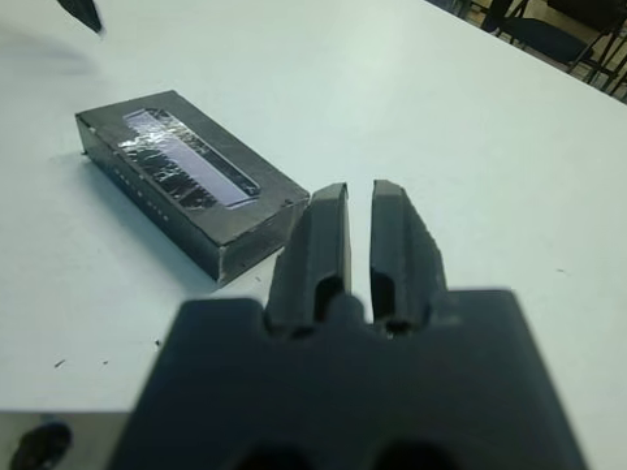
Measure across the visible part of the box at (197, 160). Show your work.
Real span ≈ 5.7 cm
Endpoints: (146, 214), (226, 131)
Apparent span = √((226 − 146)² + (214 − 131)²) = 115 px
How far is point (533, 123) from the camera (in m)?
0.400
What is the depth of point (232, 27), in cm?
37.1
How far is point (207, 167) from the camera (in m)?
0.186
